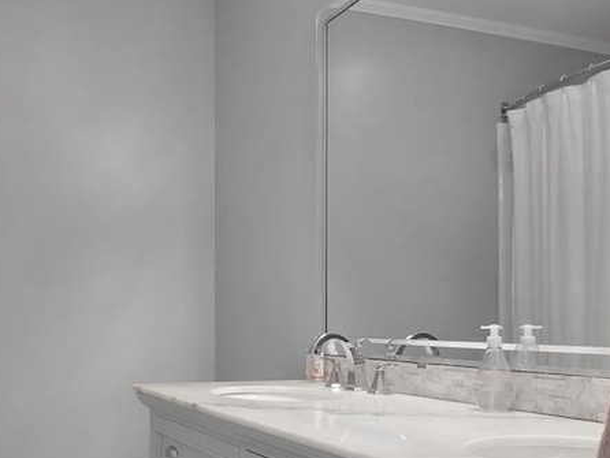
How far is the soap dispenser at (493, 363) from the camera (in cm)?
165.0
